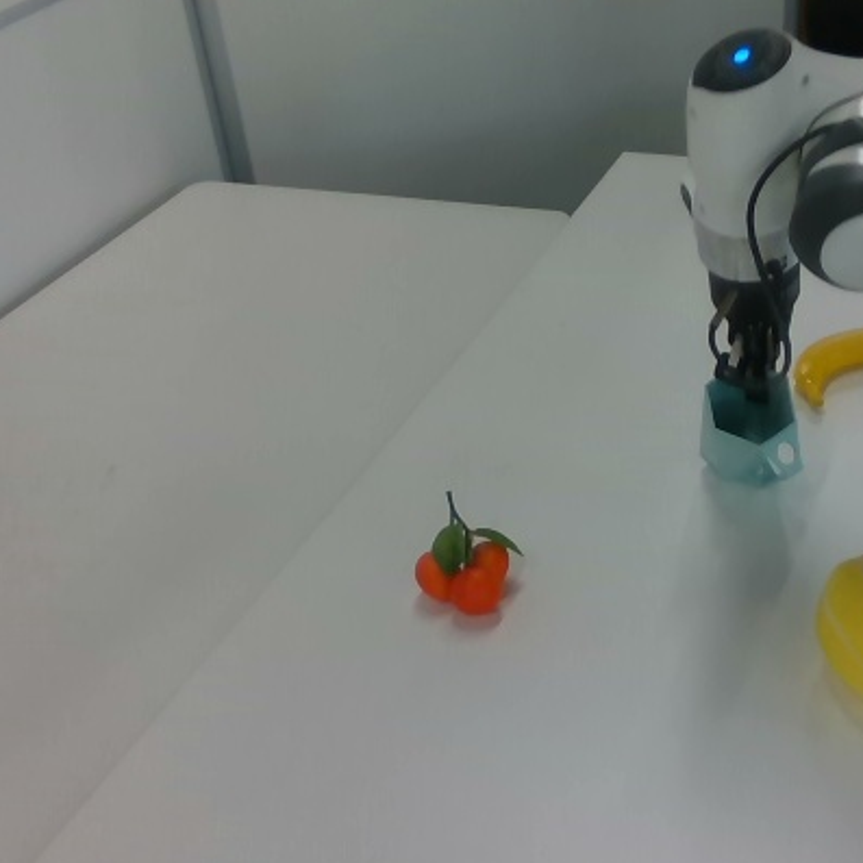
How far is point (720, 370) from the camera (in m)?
1.11
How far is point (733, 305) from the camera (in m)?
1.07
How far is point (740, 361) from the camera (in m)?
1.11
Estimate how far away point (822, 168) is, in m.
0.90
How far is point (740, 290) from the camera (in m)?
1.06
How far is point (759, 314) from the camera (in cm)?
107.1
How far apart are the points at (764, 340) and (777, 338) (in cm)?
3.7
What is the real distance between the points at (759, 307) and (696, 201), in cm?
10.8
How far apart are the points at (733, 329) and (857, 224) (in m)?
0.23
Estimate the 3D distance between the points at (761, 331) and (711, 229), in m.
0.13
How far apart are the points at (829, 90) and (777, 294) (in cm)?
18.5
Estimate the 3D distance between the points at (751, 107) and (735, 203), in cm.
8.4
